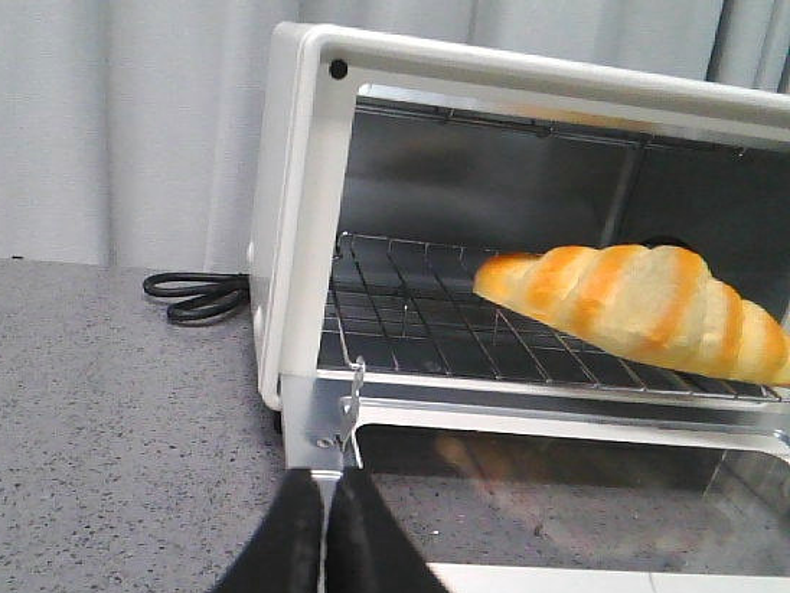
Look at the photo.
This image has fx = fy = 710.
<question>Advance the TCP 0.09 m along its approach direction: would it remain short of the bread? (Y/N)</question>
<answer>Y</answer>
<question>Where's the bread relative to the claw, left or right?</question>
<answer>Right</answer>
